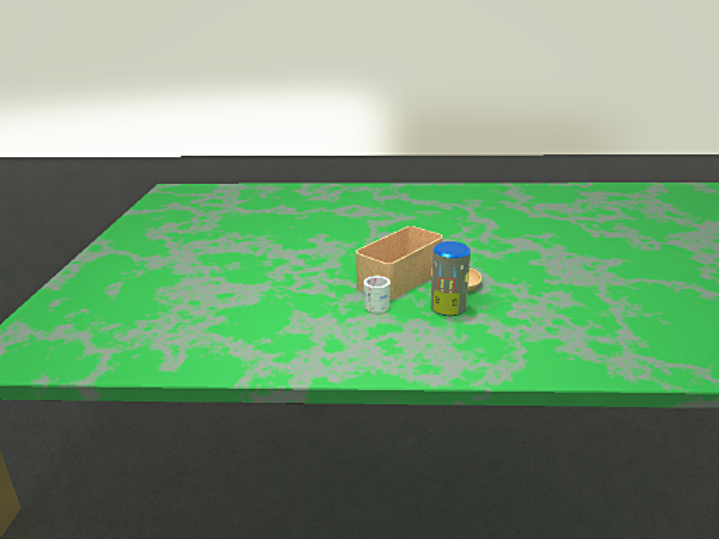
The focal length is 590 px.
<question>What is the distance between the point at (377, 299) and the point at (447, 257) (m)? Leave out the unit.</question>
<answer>0.15</answer>
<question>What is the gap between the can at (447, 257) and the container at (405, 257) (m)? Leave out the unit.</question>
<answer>0.06</answer>
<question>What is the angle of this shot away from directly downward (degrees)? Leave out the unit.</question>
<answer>64</answer>
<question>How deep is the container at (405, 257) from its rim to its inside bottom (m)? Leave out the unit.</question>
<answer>0.07</answer>
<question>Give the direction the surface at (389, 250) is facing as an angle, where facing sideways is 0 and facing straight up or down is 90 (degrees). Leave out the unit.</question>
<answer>0</answer>
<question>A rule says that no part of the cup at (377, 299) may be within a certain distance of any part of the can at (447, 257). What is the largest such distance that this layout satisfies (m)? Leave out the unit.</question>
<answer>0.07</answer>
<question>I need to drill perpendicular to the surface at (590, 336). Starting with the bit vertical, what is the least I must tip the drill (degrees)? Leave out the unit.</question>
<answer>0</answer>
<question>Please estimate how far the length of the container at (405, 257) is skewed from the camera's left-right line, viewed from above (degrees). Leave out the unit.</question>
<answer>48</answer>
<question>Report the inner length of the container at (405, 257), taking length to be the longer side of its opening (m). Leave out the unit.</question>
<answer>0.18</answer>
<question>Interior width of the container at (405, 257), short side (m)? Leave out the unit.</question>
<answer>0.09</answer>
